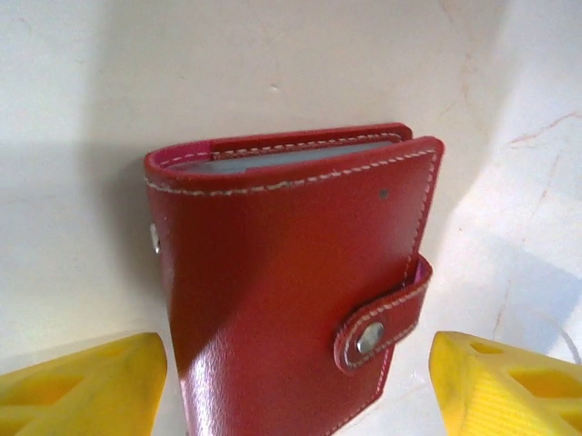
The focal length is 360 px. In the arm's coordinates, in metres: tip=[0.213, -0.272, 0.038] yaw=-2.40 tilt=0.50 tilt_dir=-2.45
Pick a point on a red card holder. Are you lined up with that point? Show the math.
Red card holder: at (291, 272)
Going straight down, the gripper lands at: (297, 350)
Gap right in the image ~ -0.003 m
Gap up in the image ~ 0.027 m
Image right, in the arm's axes = (cos(yaw), sin(yaw)) = (cos(-2.40), sin(-2.40)) = (-0.737, -0.675)
Image up, in the arm's axes = (-sin(yaw), cos(yaw)) = (0.675, -0.737)
Move = gap right * image right + gap up * image up = -0.003 * (-0.737, -0.675) + 0.027 * (0.675, -0.737) = (0.020, -0.018) m
New position = tip + move = (0.213, -0.272) + (0.020, -0.018) = (0.233, -0.290) m
Distance to move = sqrt(0.020**2 + (-0.018)**2) = 0.027 m
Lined up (within 0.02 m)? 0.027 >= 0.02, so no
